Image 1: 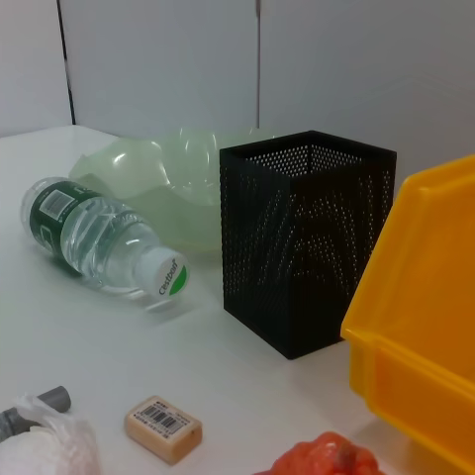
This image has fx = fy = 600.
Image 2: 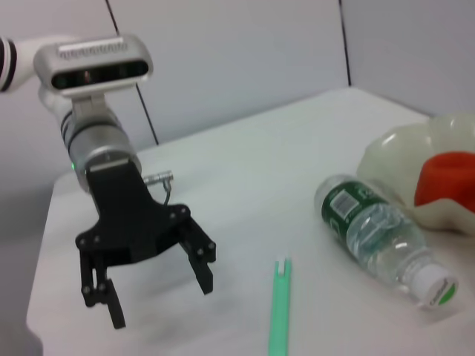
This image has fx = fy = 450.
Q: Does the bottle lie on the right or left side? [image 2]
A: Right
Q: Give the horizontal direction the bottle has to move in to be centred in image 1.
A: Right
